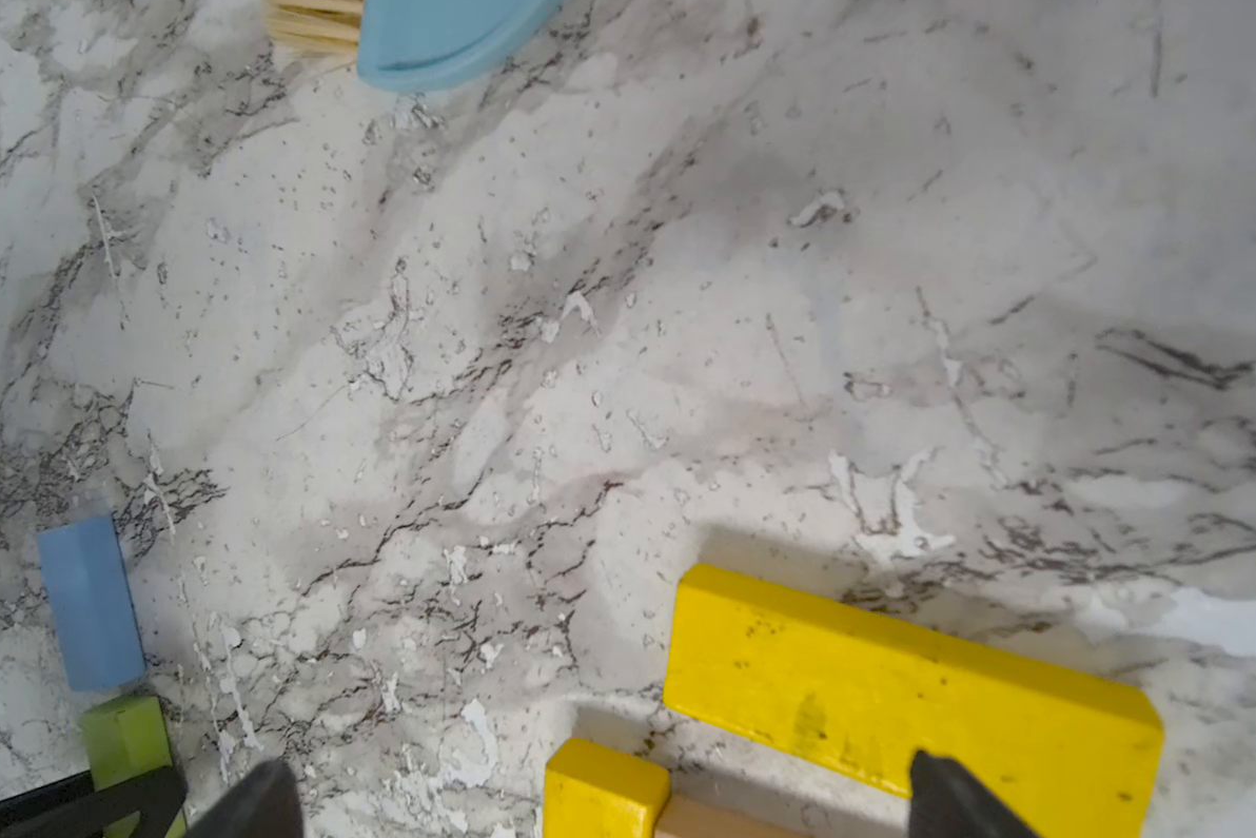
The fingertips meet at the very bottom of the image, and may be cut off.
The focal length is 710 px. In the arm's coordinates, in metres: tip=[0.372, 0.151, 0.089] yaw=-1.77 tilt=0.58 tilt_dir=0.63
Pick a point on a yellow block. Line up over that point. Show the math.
Yellow block: at (829, 682)
Going straight down, the gripper lands at: (726, 623)
Error right in the image ≈ 0.022 m
Error up in the image ≈ -0.009 m
Image right, in the arm's axes = (cos(yaw), sin(yaw)) = (cos(-1.77), sin(-1.77)) = (-0.198, -0.980)
Image up, in the arm's axes = (-sin(yaw), cos(yaw)) = (0.980, -0.198)
Move = error right × image right + error up × image up = 0.022 × (-0.198, -0.980) + (-0.009) × (0.980, -0.198) = (-0.013, -0.020) m
Goal = tip + move = (0.372, 0.151) + (-0.013, -0.020) = (0.359, 0.131) m
Length of the move = √((-0.013)² + (-0.020)²) = 0.024 m
Lined up before moving (within 0.02 m)? 0.024 ≥ 0.02, so no
